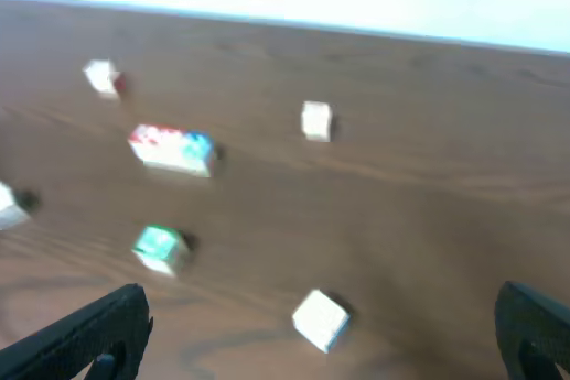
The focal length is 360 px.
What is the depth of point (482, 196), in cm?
39.4
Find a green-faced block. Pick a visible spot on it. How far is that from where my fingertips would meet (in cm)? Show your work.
Where the fingertips would meet: at (315, 311), depth: about 9.5 cm
Green-faced block: at (159, 248), depth: about 31.9 cm
Forward = object depth - fingertip depth = 31.9 - 9.5 = 22.4 cm
Right of the fingertips: about -14.1 cm
Down from the fingertips: about 2.6 cm
Distance = sqrt(forward^2 + right^2 + down^2) = sqrt(22.4^2 + (-14.1)^2 + 2.6^2) = 26.6 cm
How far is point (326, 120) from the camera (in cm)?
43.4
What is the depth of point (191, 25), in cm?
65.2
